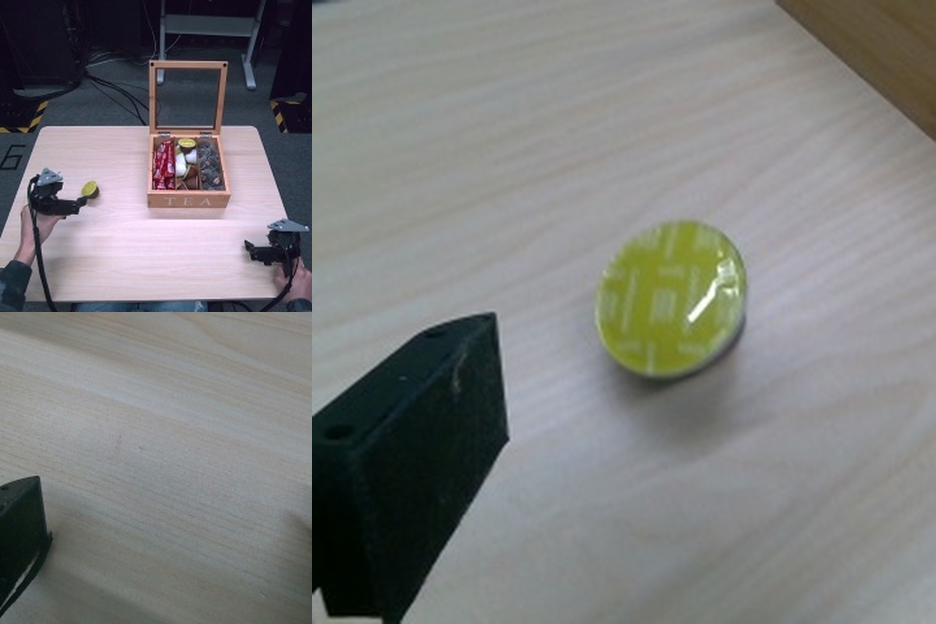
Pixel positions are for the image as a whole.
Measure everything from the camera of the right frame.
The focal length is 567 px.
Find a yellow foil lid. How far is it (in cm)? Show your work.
Pixel: (669, 302)
Opposite edges: (596, 301), (744, 301)
Size in the image = 744 - 596 = 148 px
Real size ~ 4.9 cm
Depth = focal length * real size / size in the image = 567 * 4.9 / 148 = 18.8 cm
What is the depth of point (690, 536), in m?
0.174
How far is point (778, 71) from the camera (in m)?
0.309
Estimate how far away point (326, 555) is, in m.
0.062
